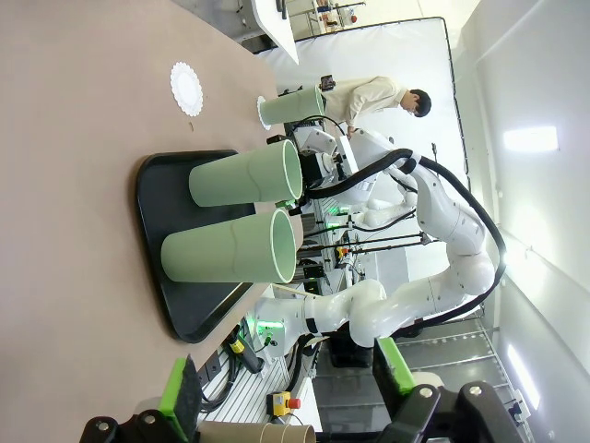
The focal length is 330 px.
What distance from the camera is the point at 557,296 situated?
7.925 feet

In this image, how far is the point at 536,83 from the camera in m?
2.408

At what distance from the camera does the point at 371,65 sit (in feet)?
9.770

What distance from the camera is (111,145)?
331 millimetres

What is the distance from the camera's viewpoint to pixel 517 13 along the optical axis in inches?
91.83

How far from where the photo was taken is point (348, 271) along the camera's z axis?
8.742 ft

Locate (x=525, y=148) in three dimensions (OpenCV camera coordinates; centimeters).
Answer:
(242.0, -82.7, 277.2)

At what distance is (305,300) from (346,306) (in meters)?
0.123

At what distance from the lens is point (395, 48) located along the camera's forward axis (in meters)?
2.906

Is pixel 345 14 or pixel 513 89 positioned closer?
pixel 513 89

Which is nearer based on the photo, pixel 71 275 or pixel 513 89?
pixel 71 275

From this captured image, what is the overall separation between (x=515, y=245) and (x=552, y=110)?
164.7cm

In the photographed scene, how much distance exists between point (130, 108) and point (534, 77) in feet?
11.680

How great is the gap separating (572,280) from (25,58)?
343.8 centimetres

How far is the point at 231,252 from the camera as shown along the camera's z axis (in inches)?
14.16

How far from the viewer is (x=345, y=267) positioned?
2627mm

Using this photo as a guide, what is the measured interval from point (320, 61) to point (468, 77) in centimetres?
218.5

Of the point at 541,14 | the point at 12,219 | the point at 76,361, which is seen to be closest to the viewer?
the point at 12,219

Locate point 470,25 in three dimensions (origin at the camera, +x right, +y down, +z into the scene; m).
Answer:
(2.424, -2.715, 3.422)

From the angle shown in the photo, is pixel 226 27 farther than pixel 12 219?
Yes

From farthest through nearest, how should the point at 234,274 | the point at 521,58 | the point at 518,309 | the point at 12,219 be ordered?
the point at 518,309 > the point at 521,58 > the point at 234,274 > the point at 12,219

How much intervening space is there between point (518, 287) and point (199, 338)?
3930mm

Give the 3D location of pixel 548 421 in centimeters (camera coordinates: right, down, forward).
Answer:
(262.4, 194.3, 220.9)
